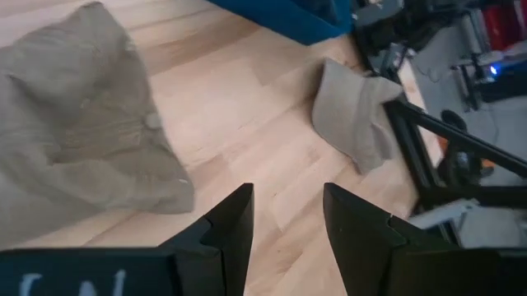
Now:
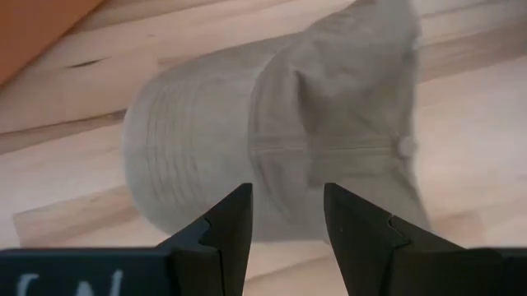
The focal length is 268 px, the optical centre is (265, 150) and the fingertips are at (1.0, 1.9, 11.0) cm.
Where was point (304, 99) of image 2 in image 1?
[32, 98]
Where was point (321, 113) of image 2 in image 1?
[58, 106]
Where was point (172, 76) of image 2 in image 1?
out of view
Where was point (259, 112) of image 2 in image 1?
out of view
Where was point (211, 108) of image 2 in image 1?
out of view
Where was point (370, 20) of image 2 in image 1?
[79, 31]
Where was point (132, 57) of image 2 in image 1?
out of view
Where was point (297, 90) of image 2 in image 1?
[18, 91]
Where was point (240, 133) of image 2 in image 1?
out of view
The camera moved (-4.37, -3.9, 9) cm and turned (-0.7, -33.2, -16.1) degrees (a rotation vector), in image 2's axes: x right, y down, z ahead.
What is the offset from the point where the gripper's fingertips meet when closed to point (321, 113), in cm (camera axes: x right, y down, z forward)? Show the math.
Match in image 1: (58, 106)
Lens distortion: small
With the camera's turn undone = (58, 106) rotated by (0.7, 33.2, 16.1) degrees = (258, 86)
Disparity in x = 258 - 321 = -63 px
Pixels from centre = 258 - 265 = -7 px
Depth = (focal length * move right - pixels from centre * move ahead) / disparity = (268 * (-4.37) - (-7) * 9) / (-63) = (-1171.16 - (-63)) / (-63) = -1108.16 / (-63) = 17.6 cm
Right of the camera = (x - centre x) * depth / focal length = (321 - 265) * 17.6 / 268 = 3.7 cm
Down from the camera = (y - centre y) * depth / focal length = (113 - 150) * 17.6 / 268 = -2.4 cm
Offset = (right, down, depth) - fingertips = (3.7, -2.4, 17.6) - (1.0, 1.9, 11.0) = (2.7, -4.3, 6.6) cm
If I closed now, would that point be between the fingertips? no
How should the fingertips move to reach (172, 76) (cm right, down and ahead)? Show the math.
Match in image 1: out of view, so can't triangulate
Depth ≈ 18.1 cm
Right of the camera = (x - centre x) * depth / focal length = (172 - 265) * 18.1 / 268 = -6.3 cm
Down from the camera = (y - centre y) * depth / focal length = (76 - 150) * 18.1 / 268 = -5.0 cm
Offset = (right, down, depth) - fingertips = (-6.3, -5.0, 18.1) - (1.0, 1.9, 11.0) = (-7.3, -6.9, 7.1) cm
If I closed now, would that point be between the fingertips? no
